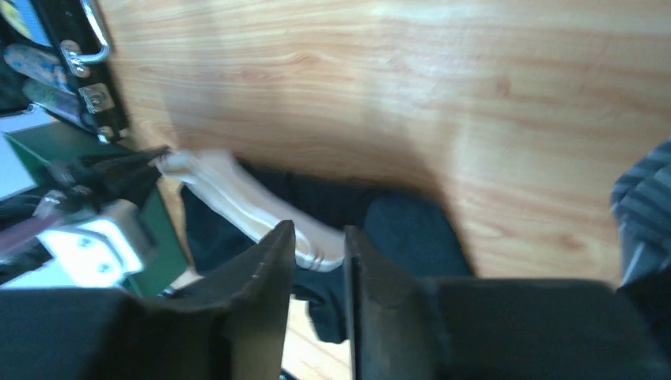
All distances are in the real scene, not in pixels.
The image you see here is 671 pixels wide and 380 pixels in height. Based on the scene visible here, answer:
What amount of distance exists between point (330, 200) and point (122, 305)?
21.7cm

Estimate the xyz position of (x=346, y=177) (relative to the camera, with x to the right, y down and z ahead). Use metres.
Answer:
(0.010, -0.007, 0.237)

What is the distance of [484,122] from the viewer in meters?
0.162

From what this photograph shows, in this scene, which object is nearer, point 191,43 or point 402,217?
point 402,217

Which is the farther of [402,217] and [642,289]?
[402,217]

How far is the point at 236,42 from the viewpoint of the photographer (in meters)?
0.239

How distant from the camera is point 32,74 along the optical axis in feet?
1.382

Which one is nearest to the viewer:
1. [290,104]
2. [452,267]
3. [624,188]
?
[624,188]

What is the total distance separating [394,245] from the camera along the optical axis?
23.1cm

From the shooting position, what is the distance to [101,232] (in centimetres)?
21.5

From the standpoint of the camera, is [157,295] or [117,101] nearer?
[117,101]

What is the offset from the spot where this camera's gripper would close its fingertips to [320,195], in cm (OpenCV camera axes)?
(-0.3, -1.3, 10.5)

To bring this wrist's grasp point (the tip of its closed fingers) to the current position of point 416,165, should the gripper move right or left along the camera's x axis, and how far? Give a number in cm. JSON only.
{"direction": "right", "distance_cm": 5.5}

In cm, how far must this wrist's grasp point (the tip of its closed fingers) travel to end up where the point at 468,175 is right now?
8.8

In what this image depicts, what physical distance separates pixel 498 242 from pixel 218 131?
0.243 meters

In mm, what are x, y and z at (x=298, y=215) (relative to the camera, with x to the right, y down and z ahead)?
(-25, 21, 256)

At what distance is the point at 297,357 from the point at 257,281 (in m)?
0.438

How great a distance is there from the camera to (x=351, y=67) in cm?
19.2

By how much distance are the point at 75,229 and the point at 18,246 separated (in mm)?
58

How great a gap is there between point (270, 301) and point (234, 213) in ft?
0.613

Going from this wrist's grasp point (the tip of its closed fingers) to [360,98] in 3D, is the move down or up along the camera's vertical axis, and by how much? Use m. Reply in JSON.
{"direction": "up", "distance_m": 0.070}

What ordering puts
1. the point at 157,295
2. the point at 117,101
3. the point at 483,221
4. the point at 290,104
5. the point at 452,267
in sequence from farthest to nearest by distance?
1. the point at 157,295
2. the point at 117,101
3. the point at 290,104
4. the point at 452,267
5. the point at 483,221

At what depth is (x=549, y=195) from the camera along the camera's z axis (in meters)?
0.160

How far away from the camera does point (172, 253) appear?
1.696 feet

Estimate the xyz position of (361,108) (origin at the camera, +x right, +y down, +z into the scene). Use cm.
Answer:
(1.7, -4.7, 20.2)

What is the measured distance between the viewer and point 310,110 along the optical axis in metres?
0.227

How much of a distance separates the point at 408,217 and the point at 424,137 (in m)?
0.054
